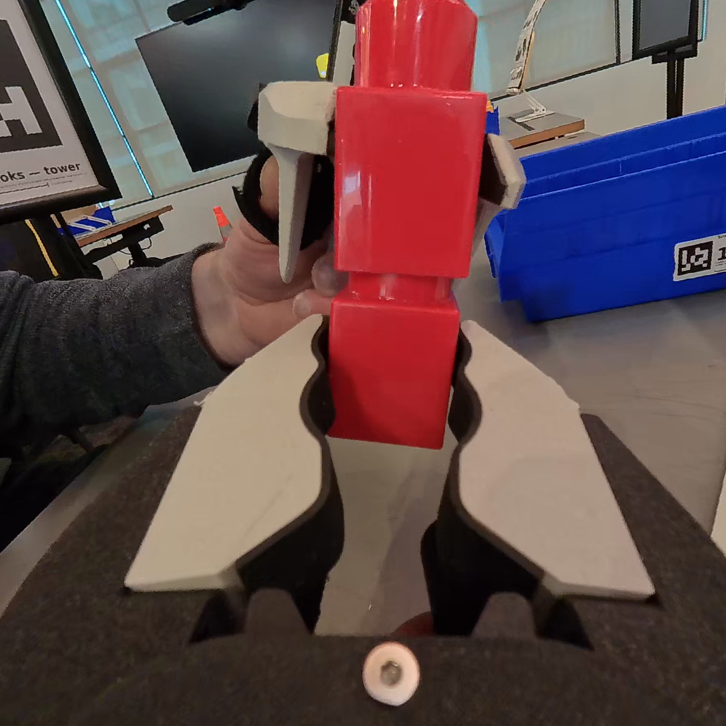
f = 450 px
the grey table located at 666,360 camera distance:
28cm.
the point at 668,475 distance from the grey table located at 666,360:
11cm.
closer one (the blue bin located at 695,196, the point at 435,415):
The point at 435,415.
